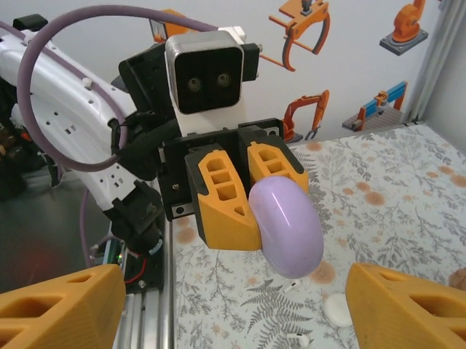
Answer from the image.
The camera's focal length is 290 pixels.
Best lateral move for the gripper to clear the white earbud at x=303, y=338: left.
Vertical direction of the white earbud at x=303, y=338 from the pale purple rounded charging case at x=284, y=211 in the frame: down
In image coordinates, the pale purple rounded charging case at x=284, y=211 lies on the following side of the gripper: right.
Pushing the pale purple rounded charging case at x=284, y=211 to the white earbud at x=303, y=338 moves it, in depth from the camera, farther
